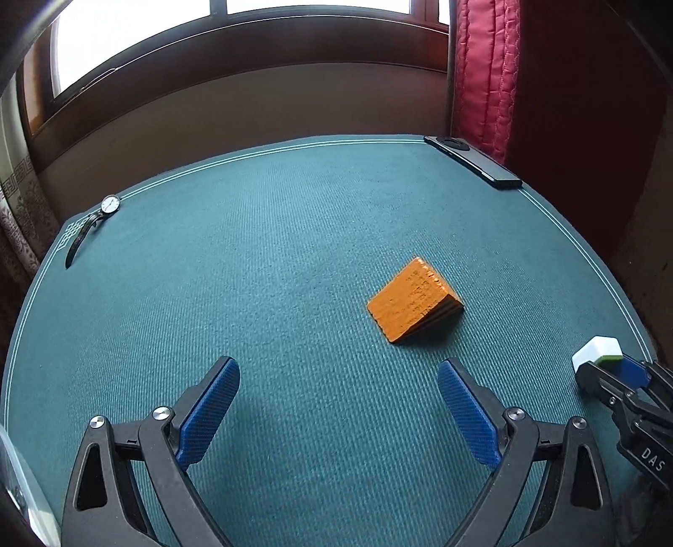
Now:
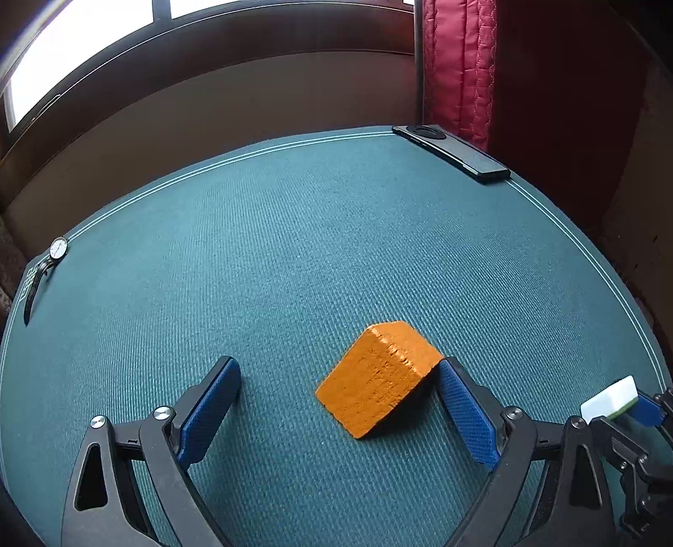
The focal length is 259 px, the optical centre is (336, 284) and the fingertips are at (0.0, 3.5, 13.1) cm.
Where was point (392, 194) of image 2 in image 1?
[416, 194]
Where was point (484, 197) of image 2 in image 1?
[497, 201]
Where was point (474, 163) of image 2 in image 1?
[491, 172]
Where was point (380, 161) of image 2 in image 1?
[409, 164]
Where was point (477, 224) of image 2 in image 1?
[489, 225]
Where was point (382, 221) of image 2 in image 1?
[404, 218]
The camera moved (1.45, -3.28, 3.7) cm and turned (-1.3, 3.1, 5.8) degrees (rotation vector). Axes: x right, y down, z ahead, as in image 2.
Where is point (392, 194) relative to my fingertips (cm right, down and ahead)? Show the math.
Match in image 1: (416, 194)
Lens distortion: too large to triangulate
Estimated depth: about 21.1 cm
Right of the camera: about 4.8 cm
Down from the camera: about -7.8 cm
Offset = (right, down, depth) - fingertips = (4.8, -7.8, 21.1) - (0.0, 3.5, 13.1) = (4.8, -11.3, 8.0) cm
Is that point where the fingertips would close? no
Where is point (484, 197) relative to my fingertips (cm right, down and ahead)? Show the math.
Match in image 1: (497, 201)
Lens distortion: too large to triangulate
Estimated depth: about 21.9 cm
Right of the camera: about 14.9 cm
Down from the camera: about -8.8 cm
Offset = (right, down, depth) - fingertips = (14.9, -8.8, 21.9) - (0.0, 3.5, 13.1) = (14.9, -12.3, 8.8) cm
Is that point where the fingertips would close? no
